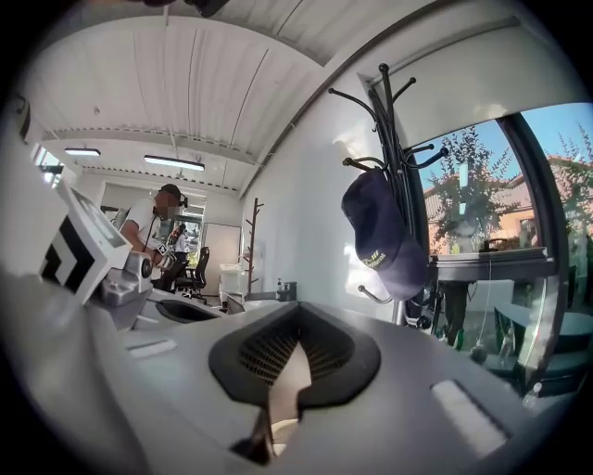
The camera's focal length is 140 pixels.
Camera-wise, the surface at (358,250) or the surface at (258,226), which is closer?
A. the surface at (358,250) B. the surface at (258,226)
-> A
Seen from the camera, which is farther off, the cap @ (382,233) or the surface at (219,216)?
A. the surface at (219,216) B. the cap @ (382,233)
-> A
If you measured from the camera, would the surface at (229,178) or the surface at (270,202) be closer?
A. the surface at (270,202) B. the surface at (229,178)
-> A
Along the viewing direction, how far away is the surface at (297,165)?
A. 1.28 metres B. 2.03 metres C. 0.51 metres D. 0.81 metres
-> A
